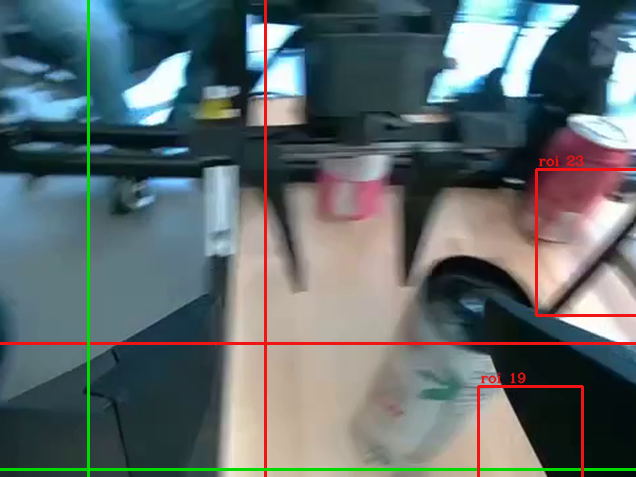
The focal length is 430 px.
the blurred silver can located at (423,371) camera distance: 19.6 cm
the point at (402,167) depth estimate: 47.2 cm
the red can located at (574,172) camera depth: 38.8 cm
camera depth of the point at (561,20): 41.3 cm
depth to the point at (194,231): 151.6 cm
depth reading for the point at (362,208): 42.3 cm
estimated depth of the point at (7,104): 42.6 cm
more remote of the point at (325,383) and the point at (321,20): The point at (325,383)
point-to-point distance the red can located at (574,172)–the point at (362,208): 19.7 cm
